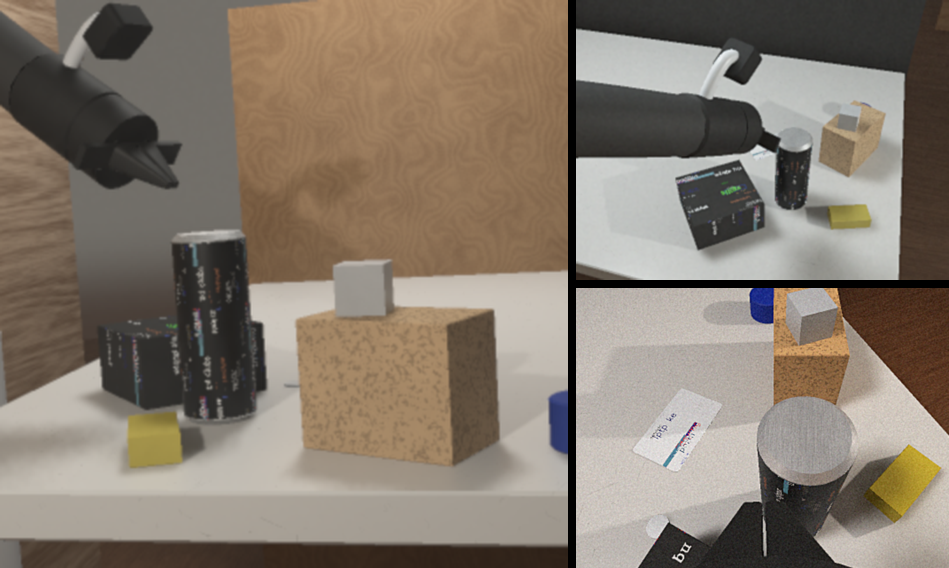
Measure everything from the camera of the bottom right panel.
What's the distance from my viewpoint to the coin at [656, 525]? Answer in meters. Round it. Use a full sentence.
In this image, the depth of the coin at [656, 525] is roughly 0.27 meters.
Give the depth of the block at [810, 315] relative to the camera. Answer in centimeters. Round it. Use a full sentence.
From the lens, the block at [810, 315] is about 24 centimeters away.
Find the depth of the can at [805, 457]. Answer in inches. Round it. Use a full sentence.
The can at [805, 457] appears at a camera distance of 6 inches.
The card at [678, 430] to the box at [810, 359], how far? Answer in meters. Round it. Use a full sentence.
The distance from the card at [678, 430] to the box at [810, 359] is 0.15 meters.
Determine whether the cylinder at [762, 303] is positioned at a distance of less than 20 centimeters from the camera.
no
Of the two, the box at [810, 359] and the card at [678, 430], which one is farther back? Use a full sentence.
Of the pair the box at [810, 359] and the card at [678, 430], the one farther out is the card.
